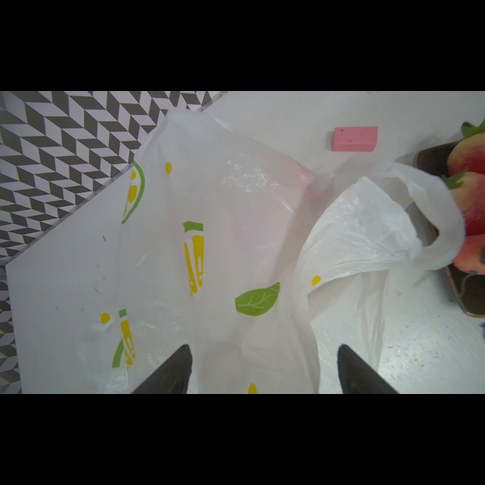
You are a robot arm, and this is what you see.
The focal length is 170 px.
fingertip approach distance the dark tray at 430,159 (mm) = 197
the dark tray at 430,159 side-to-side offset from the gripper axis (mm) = right 244
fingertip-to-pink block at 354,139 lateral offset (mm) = right 159
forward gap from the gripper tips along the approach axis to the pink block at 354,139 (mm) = 246
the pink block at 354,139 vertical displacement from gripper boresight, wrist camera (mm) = up 116
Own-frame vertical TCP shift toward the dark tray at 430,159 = up
